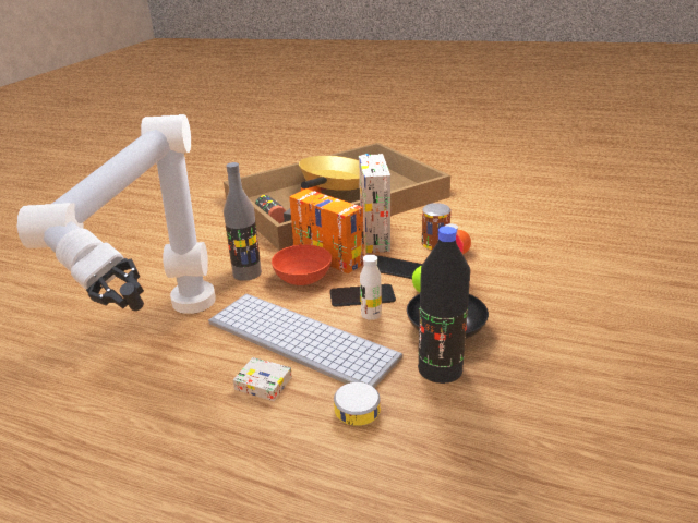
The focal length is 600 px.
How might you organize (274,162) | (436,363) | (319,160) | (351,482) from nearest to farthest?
(351,482)
(436,363)
(319,160)
(274,162)

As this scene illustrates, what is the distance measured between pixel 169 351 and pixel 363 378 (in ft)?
1.427

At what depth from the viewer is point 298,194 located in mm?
1592

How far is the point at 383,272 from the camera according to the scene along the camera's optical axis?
5.063 ft

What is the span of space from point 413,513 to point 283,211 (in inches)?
41.31

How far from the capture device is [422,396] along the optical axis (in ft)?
3.788

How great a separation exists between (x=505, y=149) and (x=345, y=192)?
27.06 inches

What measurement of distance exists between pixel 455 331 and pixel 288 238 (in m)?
0.680

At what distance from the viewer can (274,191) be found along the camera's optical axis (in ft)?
6.653

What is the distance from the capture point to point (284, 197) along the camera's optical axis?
197.7 centimetres

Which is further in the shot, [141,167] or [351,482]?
[141,167]

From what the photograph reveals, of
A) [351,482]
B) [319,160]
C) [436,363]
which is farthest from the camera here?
[319,160]

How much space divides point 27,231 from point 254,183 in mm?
993

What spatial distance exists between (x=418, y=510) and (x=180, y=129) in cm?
86.2

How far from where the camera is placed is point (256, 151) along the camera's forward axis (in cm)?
238.6

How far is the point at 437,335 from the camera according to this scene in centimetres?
112.9

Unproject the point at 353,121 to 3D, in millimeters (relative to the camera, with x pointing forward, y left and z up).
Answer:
(2679, -21, 620)

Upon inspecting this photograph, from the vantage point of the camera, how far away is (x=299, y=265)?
1575mm

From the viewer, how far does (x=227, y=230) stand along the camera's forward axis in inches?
58.30

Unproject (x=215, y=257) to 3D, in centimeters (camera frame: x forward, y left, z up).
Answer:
(164.8, 36.9, 1.1)

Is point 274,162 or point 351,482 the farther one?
point 274,162

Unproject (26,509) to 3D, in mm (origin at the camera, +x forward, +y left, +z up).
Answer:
(946, 520, -401)
